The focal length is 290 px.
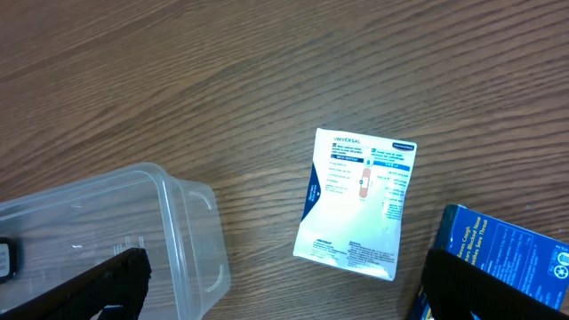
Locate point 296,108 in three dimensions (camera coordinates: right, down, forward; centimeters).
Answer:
(1.5, -5.1, 28.8)

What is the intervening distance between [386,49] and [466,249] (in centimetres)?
18.7

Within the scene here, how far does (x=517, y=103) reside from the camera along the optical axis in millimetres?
244

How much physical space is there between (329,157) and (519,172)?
159 millimetres

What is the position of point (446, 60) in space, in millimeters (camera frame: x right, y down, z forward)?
(151, -89, 261)

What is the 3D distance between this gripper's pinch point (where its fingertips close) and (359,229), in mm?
143

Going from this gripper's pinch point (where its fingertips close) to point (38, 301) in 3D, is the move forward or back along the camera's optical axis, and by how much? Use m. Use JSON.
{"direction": "back", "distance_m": 0.034}

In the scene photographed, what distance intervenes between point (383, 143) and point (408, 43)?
11.5cm

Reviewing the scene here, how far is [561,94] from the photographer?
0.779 ft

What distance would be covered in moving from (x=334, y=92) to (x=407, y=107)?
0.068 metres

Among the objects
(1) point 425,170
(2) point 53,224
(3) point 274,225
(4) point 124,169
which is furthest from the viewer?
(2) point 53,224

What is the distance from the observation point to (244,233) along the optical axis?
28.4cm

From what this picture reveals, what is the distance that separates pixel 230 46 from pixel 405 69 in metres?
0.181

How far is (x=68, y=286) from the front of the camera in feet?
0.219

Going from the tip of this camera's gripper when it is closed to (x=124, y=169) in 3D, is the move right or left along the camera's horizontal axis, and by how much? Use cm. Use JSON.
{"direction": "left", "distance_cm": 11.7}

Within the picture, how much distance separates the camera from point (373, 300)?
0.821 feet

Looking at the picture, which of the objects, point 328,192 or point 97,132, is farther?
point 97,132

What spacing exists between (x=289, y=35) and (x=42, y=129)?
327 millimetres

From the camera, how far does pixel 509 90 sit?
24.7 cm

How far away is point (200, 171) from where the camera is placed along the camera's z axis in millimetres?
303

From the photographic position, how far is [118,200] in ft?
1.050

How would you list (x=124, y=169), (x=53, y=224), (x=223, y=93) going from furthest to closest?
(x=53, y=224)
(x=223, y=93)
(x=124, y=169)

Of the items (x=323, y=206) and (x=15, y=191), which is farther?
(x=15, y=191)

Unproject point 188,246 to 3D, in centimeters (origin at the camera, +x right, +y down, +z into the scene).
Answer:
(-6.8, 6.4, 20.8)

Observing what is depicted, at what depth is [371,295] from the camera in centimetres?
25.1

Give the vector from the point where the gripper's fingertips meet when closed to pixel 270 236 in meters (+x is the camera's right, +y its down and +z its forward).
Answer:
(-0.010, 0.040, 0.183)

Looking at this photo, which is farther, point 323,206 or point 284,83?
point 284,83
